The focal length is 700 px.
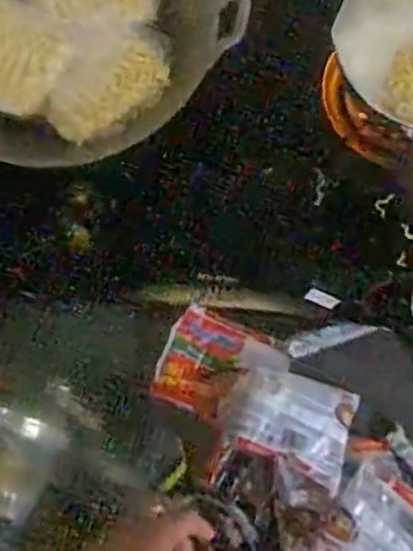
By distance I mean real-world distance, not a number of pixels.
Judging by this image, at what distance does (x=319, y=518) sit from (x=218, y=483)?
0.100 meters

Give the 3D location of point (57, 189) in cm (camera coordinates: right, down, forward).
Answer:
(-15.5, -9.0, 71.9)

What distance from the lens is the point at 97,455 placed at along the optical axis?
2.364 ft

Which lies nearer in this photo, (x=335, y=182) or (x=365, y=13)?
(x=365, y=13)

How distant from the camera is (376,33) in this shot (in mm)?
635

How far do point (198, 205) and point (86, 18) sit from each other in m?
0.215

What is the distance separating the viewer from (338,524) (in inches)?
26.80

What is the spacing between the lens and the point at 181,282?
0.719 m

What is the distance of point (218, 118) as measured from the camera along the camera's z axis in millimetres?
687

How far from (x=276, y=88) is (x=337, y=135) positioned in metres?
0.076

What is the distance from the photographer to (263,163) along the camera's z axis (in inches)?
27.60

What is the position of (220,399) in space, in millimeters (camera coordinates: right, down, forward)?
(14, 123, 727)

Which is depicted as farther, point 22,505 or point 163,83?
point 22,505

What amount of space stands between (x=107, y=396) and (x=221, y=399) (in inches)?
4.58

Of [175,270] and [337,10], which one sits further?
[175,270]

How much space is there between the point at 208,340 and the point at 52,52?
0.328 metres

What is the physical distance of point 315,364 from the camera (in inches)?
29.51

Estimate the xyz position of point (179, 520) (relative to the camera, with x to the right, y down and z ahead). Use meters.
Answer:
(-0.027, 0.234, 0.704)

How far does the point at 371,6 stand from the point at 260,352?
0.362m

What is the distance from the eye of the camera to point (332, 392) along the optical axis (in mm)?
715

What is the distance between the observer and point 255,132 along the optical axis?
0.692 metres
